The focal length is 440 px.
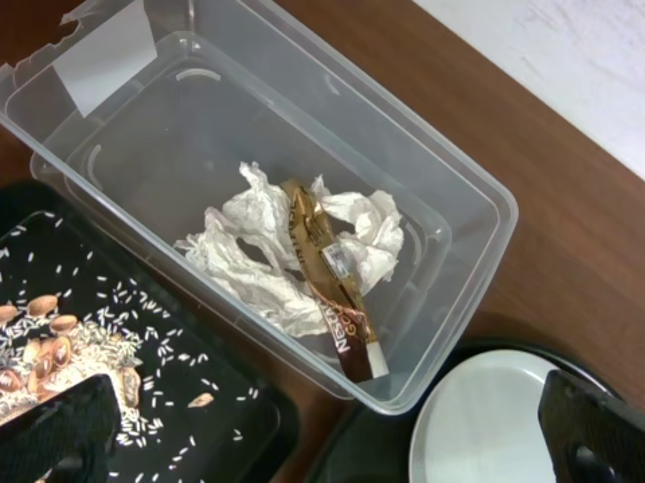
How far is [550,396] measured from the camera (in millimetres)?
91

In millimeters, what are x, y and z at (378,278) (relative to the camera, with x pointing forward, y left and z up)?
(351, -45, -30)

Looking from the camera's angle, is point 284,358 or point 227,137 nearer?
point 284,358

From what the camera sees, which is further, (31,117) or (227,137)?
(227,137)

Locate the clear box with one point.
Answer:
(466, 201)

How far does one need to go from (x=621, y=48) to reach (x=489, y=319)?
289 millimetres

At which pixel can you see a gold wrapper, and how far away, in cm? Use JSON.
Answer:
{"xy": [335, 290], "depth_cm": 33.5}

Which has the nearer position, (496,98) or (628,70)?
(628,70)

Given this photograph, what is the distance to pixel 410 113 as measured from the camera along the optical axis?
1.076ft

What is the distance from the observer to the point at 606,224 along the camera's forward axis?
0.47 m

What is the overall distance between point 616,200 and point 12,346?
58.5 centimetres

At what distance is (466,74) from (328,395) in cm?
37.1

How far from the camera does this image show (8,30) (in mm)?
374

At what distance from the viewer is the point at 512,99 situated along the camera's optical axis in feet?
1.59

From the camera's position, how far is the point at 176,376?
32.7cm

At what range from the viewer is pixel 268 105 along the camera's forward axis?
405mm

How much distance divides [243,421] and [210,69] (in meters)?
0.31

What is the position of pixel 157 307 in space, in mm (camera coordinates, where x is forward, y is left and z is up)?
(338, 126, -51)

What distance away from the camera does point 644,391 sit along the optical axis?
42.1 cm
